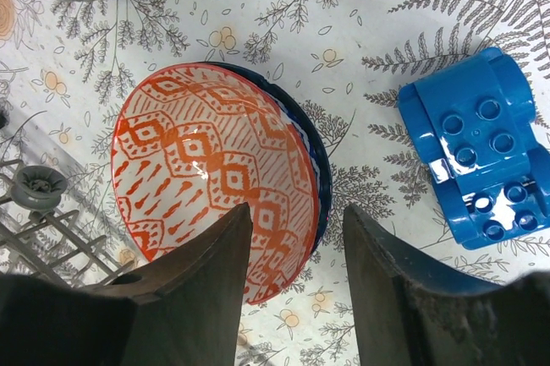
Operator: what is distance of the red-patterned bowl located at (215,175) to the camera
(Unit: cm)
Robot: 17.8
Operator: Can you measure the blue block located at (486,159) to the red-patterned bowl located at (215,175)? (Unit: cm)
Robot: 12.7
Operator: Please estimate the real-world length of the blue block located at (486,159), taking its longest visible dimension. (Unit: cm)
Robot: 9.4
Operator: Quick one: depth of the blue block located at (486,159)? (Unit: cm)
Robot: 16.7
